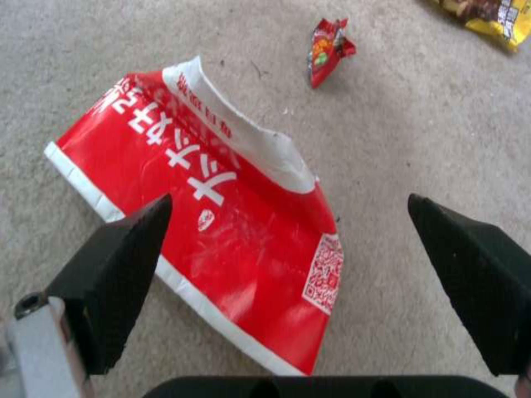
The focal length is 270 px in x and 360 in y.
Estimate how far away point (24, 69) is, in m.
0.177
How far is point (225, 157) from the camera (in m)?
0.147
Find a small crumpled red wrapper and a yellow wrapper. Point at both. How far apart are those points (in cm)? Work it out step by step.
Small crumpled red wrapper: at (327, 51), depth ≈ 24.9 cm
Yellow wrapper: at (487, 20), depth ≈ 37.1 cm
Difference across the image ≈ 26.5 cm
Depth difference = 37.1 - 24.9 = 12.2 cm
Total distance = √(difference across the image² + depth difference²) = √(26.5² + 12.2²) = 29.2 cm
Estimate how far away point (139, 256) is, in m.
0.093
